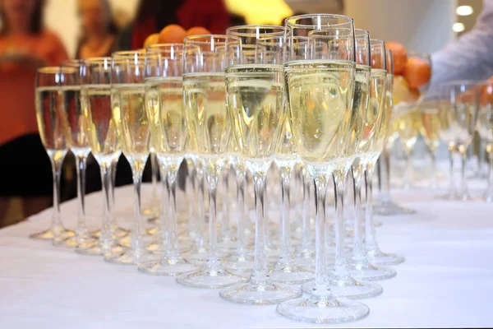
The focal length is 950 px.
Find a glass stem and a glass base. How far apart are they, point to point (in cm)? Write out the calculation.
Glass stem: at (320, 238), depth ≈ 69.8 cm
Glass base: at (322, 310), depth ≈ 68.5 cm
Offset in the image plane ≈ 5.1 cm
Depth offset = 69.8 - 68.5 = 1.3 cm
Distance = √(offset in the image plane² + depth offset²) = √(5.1² + 1.3²) = 5.3 cm
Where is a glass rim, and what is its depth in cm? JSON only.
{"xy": [316, 16], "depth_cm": 68.9}
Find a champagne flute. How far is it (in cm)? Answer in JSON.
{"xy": [319, 137], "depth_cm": 69.0}
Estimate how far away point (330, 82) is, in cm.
68.5
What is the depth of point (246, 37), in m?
0.751
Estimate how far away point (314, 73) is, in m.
0.687
